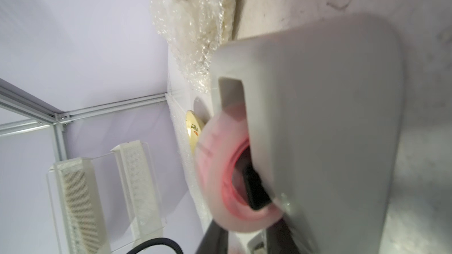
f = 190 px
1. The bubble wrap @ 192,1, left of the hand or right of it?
Left.
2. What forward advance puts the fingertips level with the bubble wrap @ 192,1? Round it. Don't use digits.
Ten centimetres.
